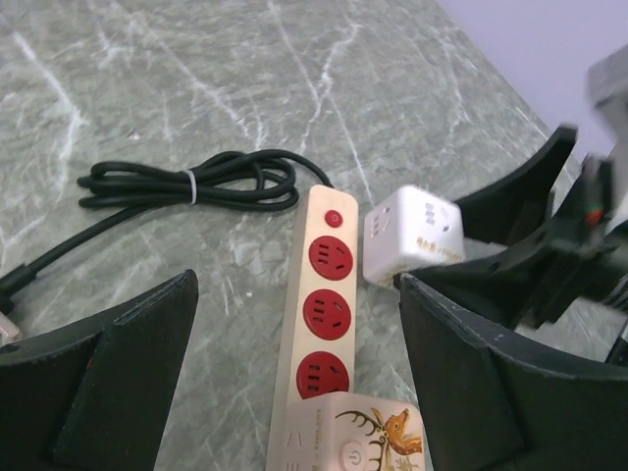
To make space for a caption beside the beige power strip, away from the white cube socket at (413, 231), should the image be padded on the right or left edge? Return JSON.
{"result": "left"}

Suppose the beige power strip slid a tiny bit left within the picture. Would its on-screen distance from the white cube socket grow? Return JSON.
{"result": "yes"}

